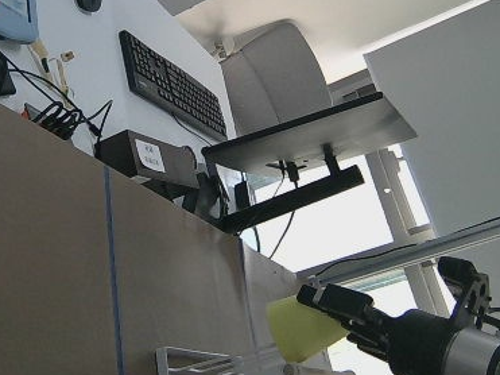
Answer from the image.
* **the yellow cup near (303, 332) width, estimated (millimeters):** 65
